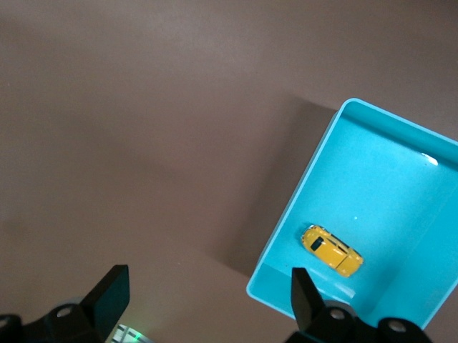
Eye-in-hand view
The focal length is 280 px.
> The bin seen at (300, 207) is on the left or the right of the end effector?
right
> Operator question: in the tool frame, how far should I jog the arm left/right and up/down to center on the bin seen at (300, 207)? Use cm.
right: 13.6 / down: 4.0
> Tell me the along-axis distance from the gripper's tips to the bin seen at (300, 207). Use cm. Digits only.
32.1
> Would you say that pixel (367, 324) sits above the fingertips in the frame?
no
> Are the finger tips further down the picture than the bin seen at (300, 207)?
yes
